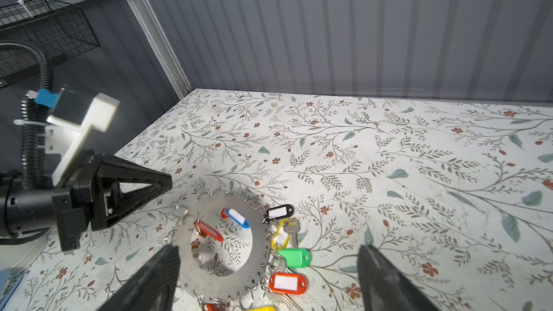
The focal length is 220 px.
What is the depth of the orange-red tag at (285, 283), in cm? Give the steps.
Actual span ≈ 4.6 cm
Endpoints: (269, 282), (306, 285)
Apparent span = √((306 - 269)² + (285 - 282)²) = 37 px
Depth = focal length × actual span / apparent span = 220 × 4.6 / 37 = 27.4 cm
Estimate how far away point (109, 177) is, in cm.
24.2
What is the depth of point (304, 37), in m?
0.554
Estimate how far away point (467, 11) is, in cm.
38.3
